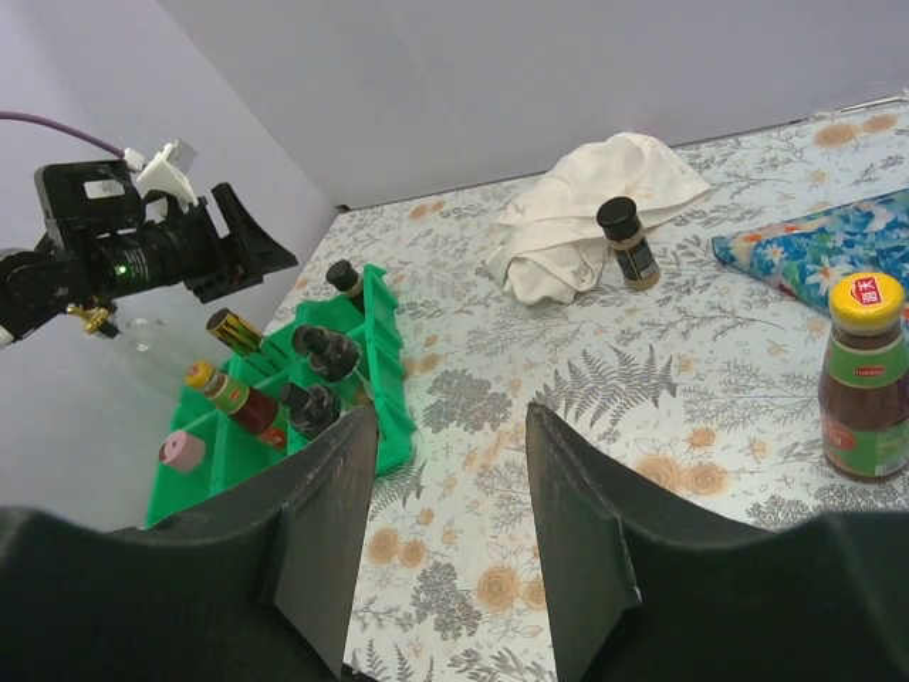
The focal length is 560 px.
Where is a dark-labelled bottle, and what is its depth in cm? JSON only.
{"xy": [314, 408], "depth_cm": 59.7}
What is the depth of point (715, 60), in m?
0.665
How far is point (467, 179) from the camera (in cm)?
97.0
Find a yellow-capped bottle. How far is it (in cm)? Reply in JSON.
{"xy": [862, 391], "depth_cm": 33.2}
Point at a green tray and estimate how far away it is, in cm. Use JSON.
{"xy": [235, 455], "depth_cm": 71.1}
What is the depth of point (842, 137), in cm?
61.0
